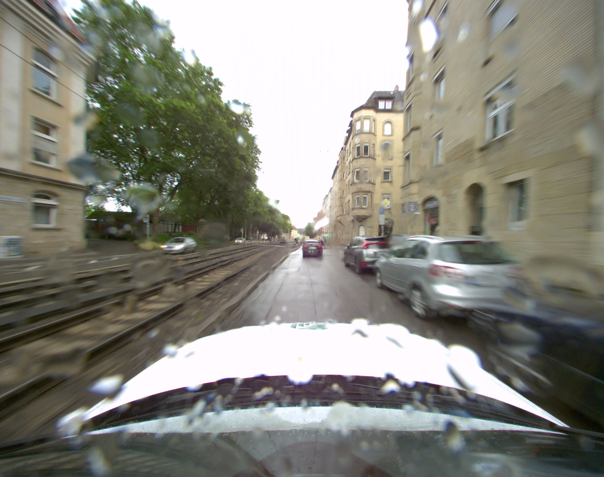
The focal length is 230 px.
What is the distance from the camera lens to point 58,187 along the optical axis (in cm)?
1454

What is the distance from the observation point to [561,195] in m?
6.00

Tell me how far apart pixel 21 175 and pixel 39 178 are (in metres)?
0.83

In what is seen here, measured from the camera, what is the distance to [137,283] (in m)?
6.78

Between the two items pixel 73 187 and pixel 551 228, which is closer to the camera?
pixel 551 228

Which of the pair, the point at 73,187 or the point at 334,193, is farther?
the point at 334,193

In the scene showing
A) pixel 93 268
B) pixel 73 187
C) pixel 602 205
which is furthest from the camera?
pixel 73 187

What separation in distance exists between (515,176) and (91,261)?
68.5 feet

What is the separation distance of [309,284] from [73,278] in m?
8.00

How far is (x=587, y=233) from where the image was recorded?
5461 millimetres

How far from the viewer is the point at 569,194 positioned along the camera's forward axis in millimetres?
5827

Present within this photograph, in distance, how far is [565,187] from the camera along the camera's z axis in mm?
5918

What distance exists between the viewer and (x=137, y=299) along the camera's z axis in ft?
17.9

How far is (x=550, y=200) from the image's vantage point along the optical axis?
6291mm

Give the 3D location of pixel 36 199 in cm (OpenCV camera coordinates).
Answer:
(-1635, -226, 1372)

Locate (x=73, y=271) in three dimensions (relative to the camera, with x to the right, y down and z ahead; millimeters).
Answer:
(-9637, 1412, 9359)

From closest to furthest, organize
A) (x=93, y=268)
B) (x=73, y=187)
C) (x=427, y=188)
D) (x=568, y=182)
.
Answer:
(x=568, y=182)
(x=93, y=268)
(x=427, y=188)
(x=73, y=187)

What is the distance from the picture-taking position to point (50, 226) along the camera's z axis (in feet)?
47.5

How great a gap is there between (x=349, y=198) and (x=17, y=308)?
36.6 metres

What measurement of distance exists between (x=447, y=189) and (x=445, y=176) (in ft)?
2.46

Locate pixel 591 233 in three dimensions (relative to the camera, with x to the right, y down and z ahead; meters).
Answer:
(6.78, -0.09, 5.37)

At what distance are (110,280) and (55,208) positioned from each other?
13.3 meters
